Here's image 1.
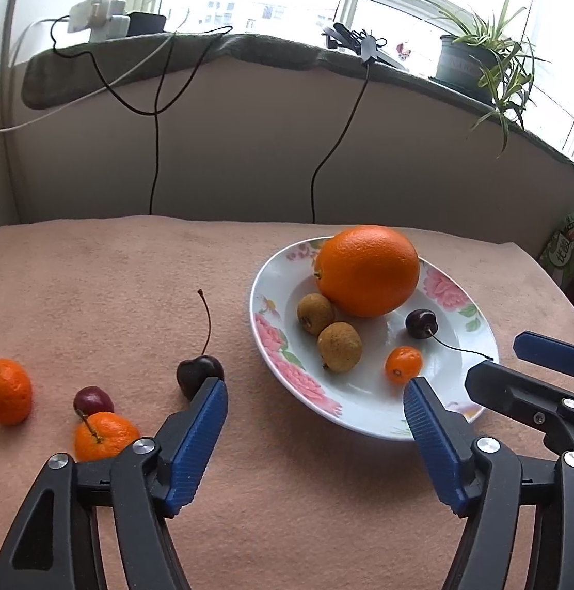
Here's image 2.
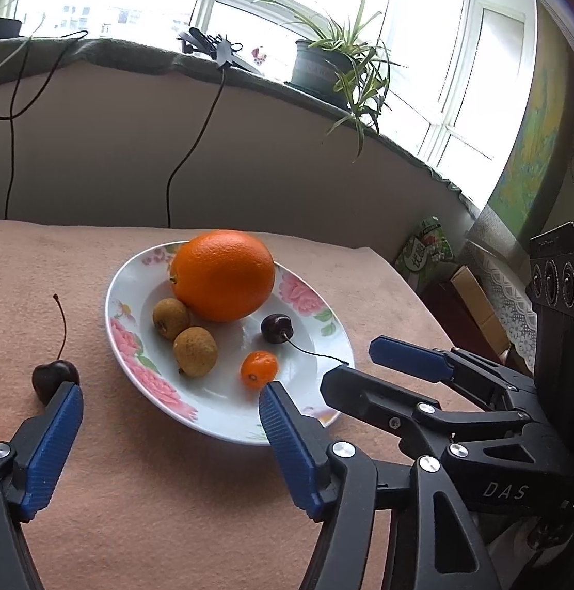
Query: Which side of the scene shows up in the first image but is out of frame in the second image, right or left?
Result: left
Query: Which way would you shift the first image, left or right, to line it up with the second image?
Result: left
